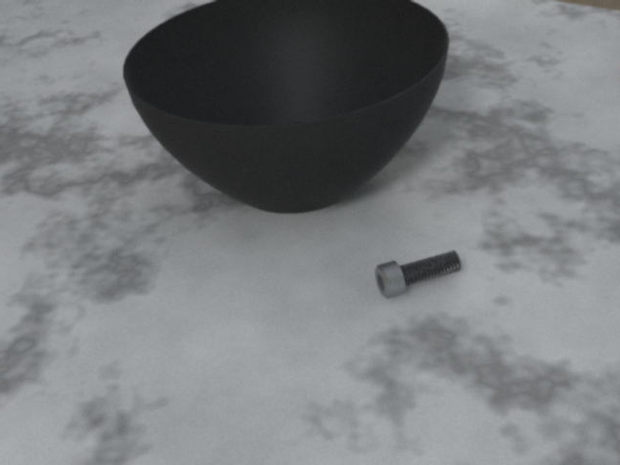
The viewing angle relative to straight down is 54 deg.
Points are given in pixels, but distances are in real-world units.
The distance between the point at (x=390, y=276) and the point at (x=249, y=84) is 14.1 cm.
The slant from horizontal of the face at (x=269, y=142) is 83 deg.
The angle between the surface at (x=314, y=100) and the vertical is 40 deg.
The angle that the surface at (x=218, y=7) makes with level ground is 83 deg.
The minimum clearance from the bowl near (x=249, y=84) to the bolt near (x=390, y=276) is 3.6 cm.
